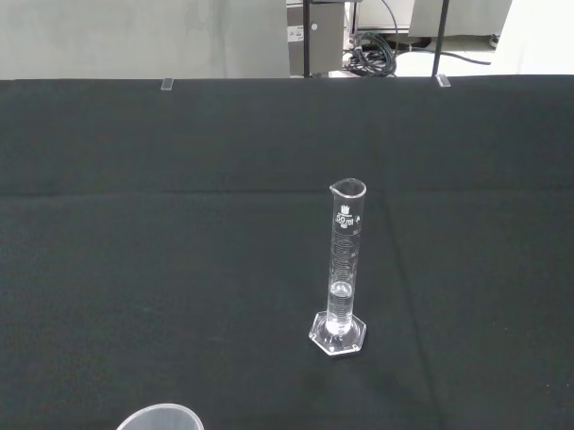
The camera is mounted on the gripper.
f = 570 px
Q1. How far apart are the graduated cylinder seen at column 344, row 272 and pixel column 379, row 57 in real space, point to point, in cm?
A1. About 221.4cm

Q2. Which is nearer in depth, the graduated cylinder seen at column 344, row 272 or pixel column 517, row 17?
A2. The graduated cylinder seen at column 344, row 272

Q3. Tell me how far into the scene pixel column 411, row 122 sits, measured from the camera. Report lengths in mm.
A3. About 946mm

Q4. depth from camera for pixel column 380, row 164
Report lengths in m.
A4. About 0.854m

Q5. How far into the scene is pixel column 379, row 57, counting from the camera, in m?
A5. About 2.589m

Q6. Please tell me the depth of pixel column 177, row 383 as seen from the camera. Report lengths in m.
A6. About 0.572m

